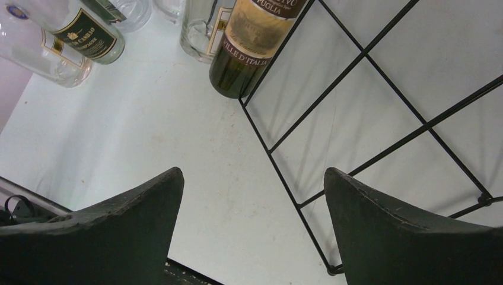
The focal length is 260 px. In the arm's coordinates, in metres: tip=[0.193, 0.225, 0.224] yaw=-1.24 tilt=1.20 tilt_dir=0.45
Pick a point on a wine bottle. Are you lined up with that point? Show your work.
Wine bottle: pixel (263, 18)
Going straight down, the gripper lands at: (301, 201)
Error right in the picture ≈ -0.013 m
Error up in the picture ≈ 0.185 m
Picture right, in the arm's axes = (cos(yaw), sin(yaw)) = (cos(-1.24), sin(-1.24)) = (0.325, -0.946)
Picture up, in the arm's axes = (-sin(yaw), cos(yaw)) = (0.946, 0.325)
Move = error right * picture right + error up * picture up = -0.013 * (0.325, -0.946) + 0.185 * (0.946, 0.325) = (0.171, 0.072) m
New position = tip + move = (0.193, 0.225) + (0.171, 0.072) = (0.364, 0.297) m
Length of the move = sqrt(0.171^2 + 0.072^2) = 0.186 m
Lined up (within 0.02 m)? 0.186 >= 0.02, so no
